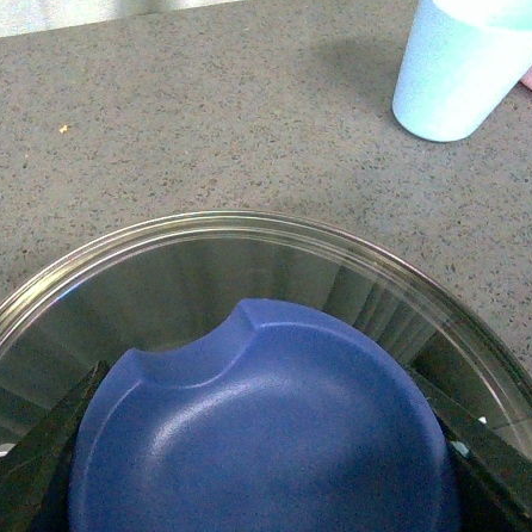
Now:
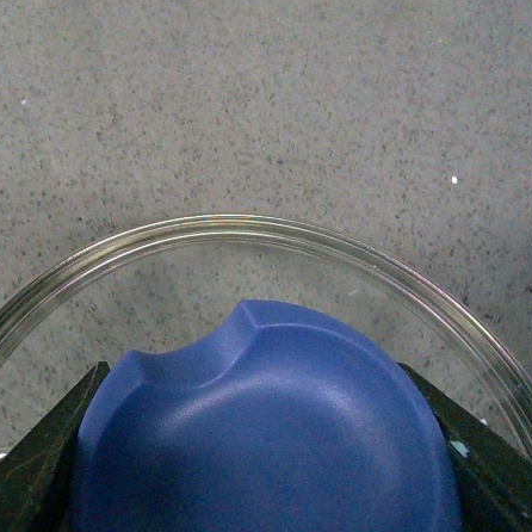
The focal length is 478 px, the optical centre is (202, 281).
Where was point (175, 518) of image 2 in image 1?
moved
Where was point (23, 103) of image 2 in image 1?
out of view
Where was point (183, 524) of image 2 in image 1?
moved
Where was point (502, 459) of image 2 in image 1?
on the gripper
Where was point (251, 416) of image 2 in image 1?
moved
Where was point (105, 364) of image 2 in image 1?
on the gripper
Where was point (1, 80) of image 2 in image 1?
out of view
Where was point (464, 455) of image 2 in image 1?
on the gripper
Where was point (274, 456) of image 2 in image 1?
moved
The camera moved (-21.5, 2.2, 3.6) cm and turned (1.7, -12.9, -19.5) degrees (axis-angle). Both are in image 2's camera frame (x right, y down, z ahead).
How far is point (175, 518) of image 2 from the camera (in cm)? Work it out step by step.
In image 1: it moved, so can't triangulate
Depth ≈ 7.4 cm
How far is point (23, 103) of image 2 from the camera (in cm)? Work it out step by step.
In image 1: out of view, so can't triangulate
Depth ≈ 26.7 cm
